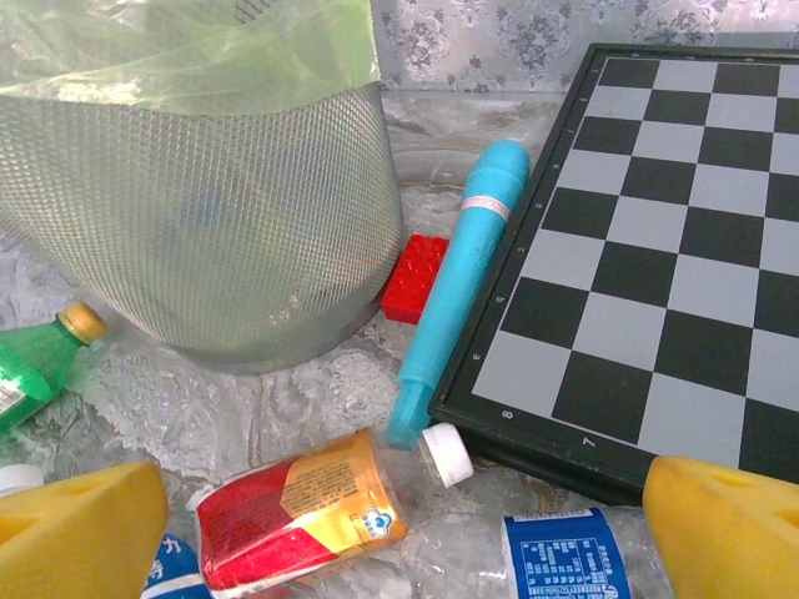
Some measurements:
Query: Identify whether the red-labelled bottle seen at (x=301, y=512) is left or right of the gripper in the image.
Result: Hmm, left.
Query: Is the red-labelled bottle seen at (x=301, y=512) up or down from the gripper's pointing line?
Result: Shift down.
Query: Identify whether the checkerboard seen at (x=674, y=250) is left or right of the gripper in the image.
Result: Hmm, right.
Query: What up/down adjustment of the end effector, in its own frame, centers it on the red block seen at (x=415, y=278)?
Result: For the arm to point straight at the red block seen at (x=415, y=278), its up/down shift in the tool frame is 5.7 cm down.
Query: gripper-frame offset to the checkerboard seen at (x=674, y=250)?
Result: It's 15.7 cm right, 2.1 cm down and 19.3 cm forward in the gripper's frame.
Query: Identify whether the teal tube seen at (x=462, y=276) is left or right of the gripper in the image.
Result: Hmm, right.
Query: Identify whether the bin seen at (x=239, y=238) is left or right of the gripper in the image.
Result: Hmm, left.
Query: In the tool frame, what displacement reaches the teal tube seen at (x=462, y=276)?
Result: In the end effector's own frame, reaching the teal tube seen at (x=462, y=276) takes a move of 3.9 cm right, 4.6 cm down and 21.7 cm forward.
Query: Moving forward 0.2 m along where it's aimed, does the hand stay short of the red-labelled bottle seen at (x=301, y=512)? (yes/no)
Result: No.
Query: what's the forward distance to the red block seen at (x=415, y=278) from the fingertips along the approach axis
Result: Approximately 23.8 cm.
